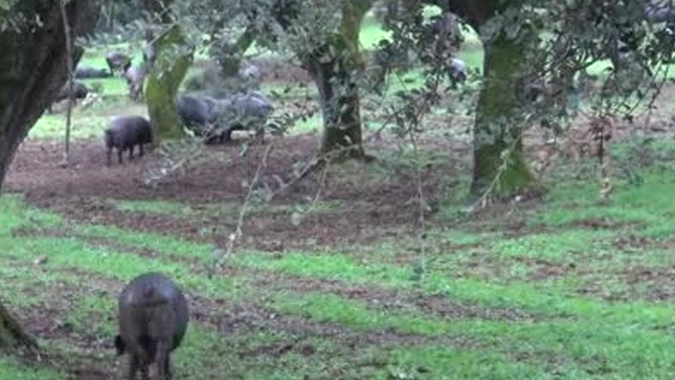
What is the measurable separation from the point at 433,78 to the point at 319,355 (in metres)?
5.86

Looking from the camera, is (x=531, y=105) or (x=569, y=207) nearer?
(x=531, y=105)

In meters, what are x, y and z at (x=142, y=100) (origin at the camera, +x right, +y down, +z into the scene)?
(-5.11, -2.34, 33.72)

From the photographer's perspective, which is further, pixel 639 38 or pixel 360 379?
pixel 360 379

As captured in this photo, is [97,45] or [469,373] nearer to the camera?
[97,45]

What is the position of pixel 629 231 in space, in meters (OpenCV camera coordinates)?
(3.46, 0.49, 15.37)

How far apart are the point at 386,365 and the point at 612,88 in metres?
5.71

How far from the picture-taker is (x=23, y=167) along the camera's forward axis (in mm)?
24874

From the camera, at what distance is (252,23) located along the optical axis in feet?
17.2

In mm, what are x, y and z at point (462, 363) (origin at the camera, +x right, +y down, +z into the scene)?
(935, 1303, 9658)

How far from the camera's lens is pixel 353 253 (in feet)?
50.8

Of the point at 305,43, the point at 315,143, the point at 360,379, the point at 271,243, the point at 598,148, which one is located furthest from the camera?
the point at 315,143

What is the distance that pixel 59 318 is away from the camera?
11380mm

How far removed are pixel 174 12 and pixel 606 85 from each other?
1703 millimetres

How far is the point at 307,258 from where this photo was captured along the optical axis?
15139 millimetres

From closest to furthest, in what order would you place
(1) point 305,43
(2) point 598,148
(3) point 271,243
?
(2) point 598,148 → (1) point 305,43 → (3) point 271,243

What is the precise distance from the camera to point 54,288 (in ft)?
43.1

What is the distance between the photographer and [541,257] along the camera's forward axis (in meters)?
14.5

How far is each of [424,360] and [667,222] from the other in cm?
653

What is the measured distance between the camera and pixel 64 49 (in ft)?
29.7

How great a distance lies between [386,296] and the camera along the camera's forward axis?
1291 centimetres

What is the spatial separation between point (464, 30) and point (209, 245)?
10.1m

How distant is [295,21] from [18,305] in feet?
25.0
